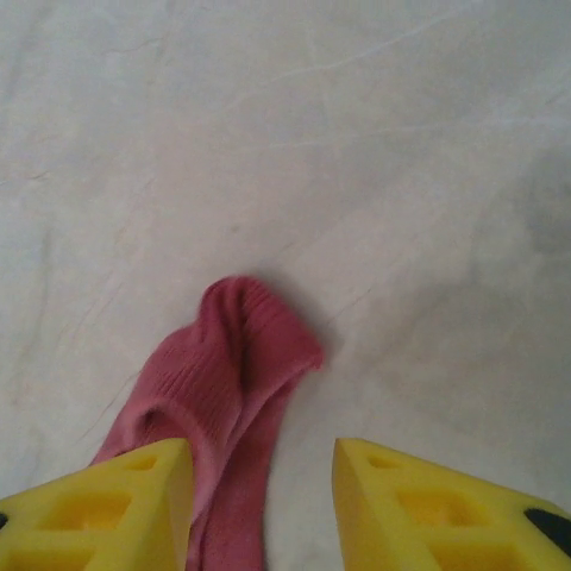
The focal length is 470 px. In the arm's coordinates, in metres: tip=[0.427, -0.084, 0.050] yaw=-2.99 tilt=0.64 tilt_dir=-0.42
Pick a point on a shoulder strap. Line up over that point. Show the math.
Shoulder strap: at (236, 357)
Going straight down, the gripper lands at: (339, 399)
Error right in the image ≈ -0.025 m
Error up in the image ≈ 0.011 m
Image right, in the arm's axes = (cos(yaw), sin(yaw)) = (cos(-2.99), sin(-2.99)) = (-0.989, -0.151)
Image up, in the arm's axes = (-sin(yaw), cos(yaw)) = (0.151, -0.989)
Move = error right × image right + error up × image up = -0.025 × (-0.989, -0.151) + 0.011 × (0.151, -0.989) = (0.026, -0.007) m
Target = tip + move = (0.427, -0.084) + (0.026, -0.007) = (0.453, -0.091) m
Distance to move = √(0.026² + (-0.007)²) = 0.027 m
Lined up to begin with (within 0.02 m)? 0.027 ≥ 0.02, so no
